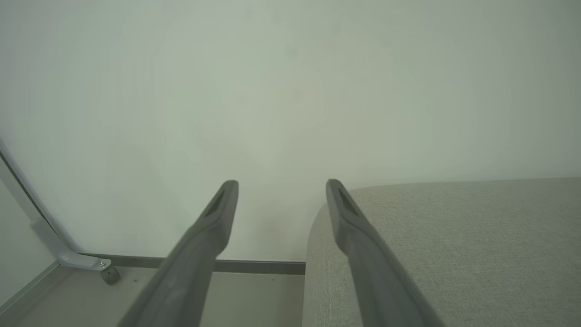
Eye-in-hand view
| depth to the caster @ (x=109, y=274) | 67.8 centimeters |
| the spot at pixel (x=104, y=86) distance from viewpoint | 46.0 centimeters |
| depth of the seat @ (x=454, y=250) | 25.7 centimeters |
